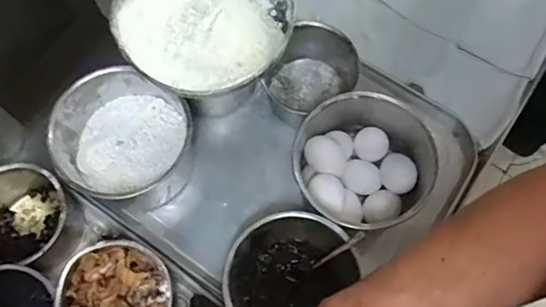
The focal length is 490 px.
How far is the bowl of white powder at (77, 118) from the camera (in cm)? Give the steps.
Edge pixels: (47, 135), (193, 135)
True size ≈ 17.7 cm
Apparent size = 193 - 47 = 146 px
Distance = focal length * true size / apparent size = 490 * 17.7 / 146 = 59.4 cm
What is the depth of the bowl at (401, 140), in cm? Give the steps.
Edge pixels: (291, 160), (438, 160)
True size ≈ 17.6 cm
Apparent size = 438 - 291 = 147 px
Distance = focal length * true size / apparent size = 490 * 17.6 / 147 = 58.7 cm
